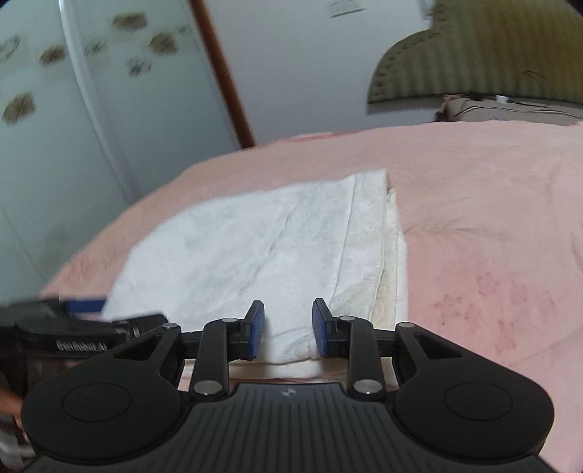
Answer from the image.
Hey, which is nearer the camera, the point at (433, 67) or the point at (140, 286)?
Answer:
point at (140, 286)
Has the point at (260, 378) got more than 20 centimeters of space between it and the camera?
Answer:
no
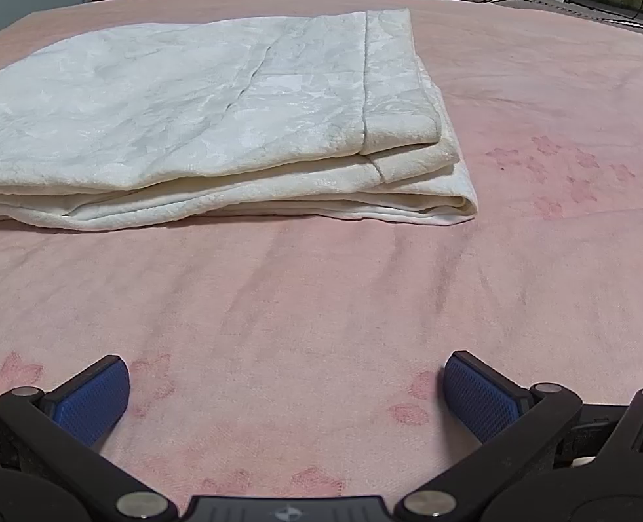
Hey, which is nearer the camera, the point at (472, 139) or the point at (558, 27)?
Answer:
point at (472, 139)
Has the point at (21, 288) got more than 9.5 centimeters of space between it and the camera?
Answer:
yes
